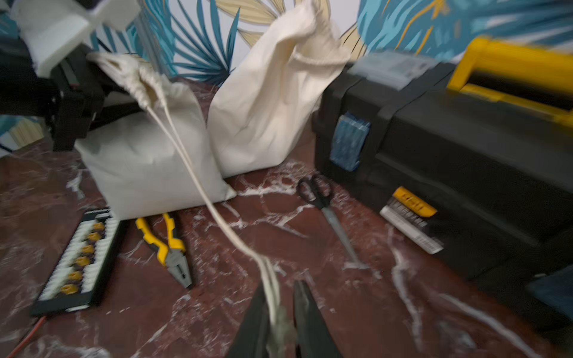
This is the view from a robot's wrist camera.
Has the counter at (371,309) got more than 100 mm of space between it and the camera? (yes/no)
yes
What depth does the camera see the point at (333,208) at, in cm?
approx. 35.7 cm
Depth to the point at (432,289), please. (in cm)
approx. 27.0 cm
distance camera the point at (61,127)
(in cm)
approx. 16.6 cm
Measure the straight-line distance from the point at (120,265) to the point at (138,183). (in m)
approx. 0.126 m
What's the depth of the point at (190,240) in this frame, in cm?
approx. 31.8 cm
